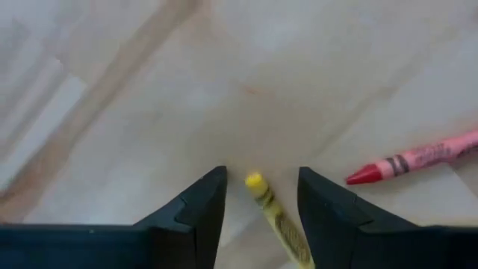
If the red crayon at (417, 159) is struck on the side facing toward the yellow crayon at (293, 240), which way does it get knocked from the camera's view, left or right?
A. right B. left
A
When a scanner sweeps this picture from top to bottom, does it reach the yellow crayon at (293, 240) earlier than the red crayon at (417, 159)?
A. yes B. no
B
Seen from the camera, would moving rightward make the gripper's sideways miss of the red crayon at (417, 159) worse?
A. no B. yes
A
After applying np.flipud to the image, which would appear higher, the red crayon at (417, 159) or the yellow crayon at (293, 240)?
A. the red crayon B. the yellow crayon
B
